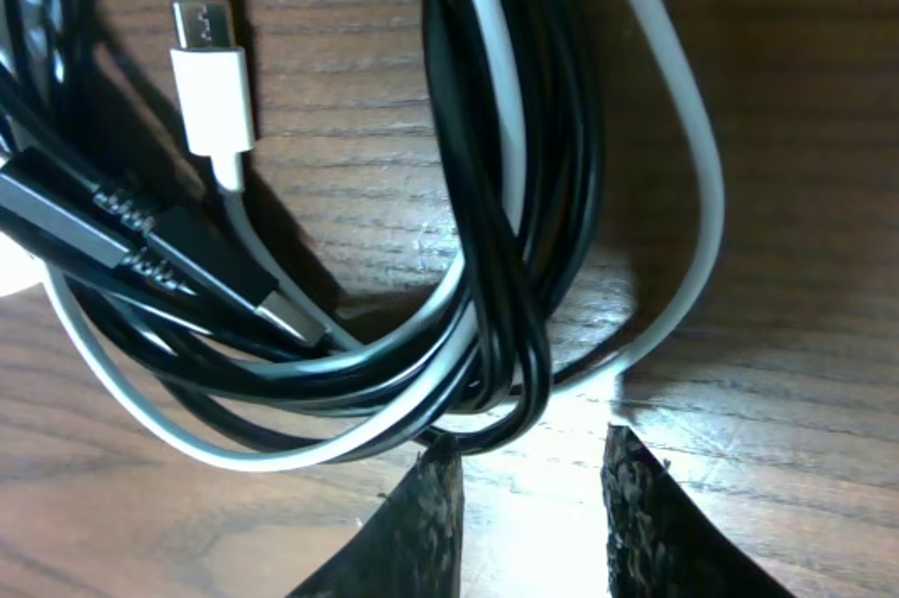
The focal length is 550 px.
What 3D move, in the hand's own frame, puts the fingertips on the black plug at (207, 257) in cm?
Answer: left by 5.6; up by 3.6; forward by 1.9
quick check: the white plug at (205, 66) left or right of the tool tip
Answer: left
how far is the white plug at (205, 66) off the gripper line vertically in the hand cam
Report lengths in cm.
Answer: up by 6.8
